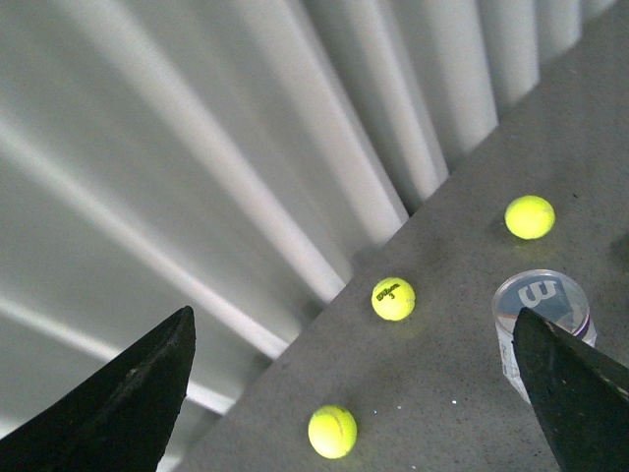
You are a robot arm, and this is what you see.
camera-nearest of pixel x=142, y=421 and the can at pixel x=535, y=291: pixel x=142, y=421
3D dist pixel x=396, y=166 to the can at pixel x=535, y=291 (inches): 16.2
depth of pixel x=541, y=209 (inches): 22.5
